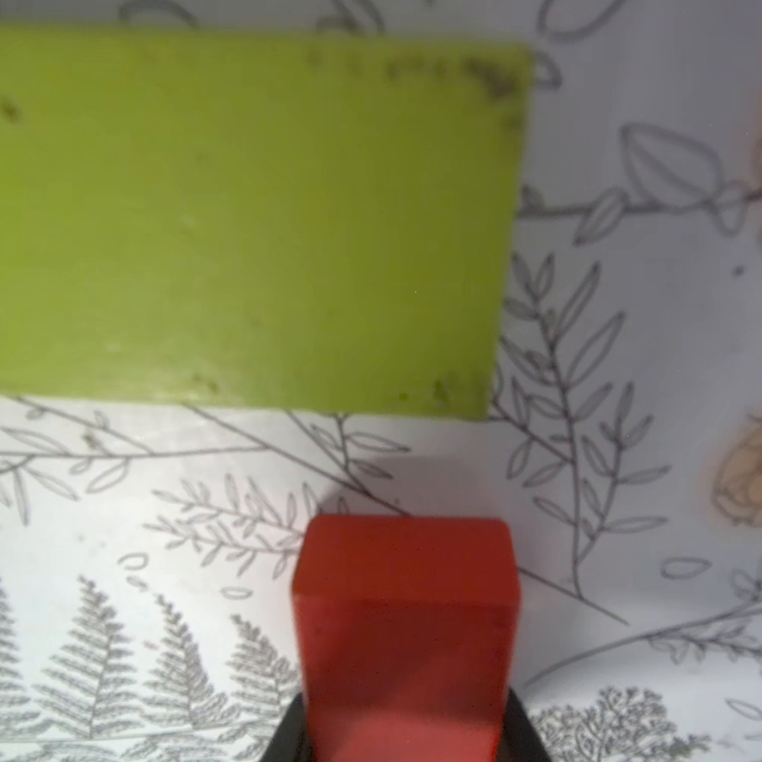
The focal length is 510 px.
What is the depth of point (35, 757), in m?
0.117
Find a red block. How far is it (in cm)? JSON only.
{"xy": [406, 638], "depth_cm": 6.9}
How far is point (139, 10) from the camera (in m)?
0.051
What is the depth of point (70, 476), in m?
0.079
